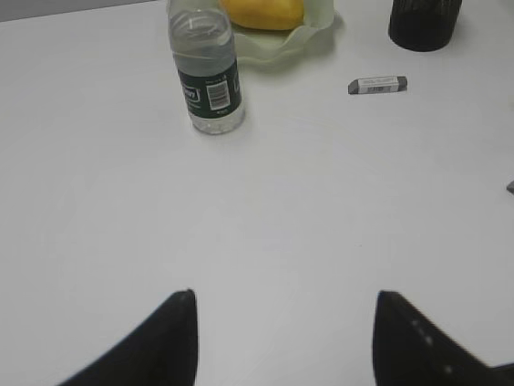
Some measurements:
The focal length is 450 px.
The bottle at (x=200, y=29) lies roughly 34.7 cm from the fingertips.
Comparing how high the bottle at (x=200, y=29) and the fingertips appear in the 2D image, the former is higher.
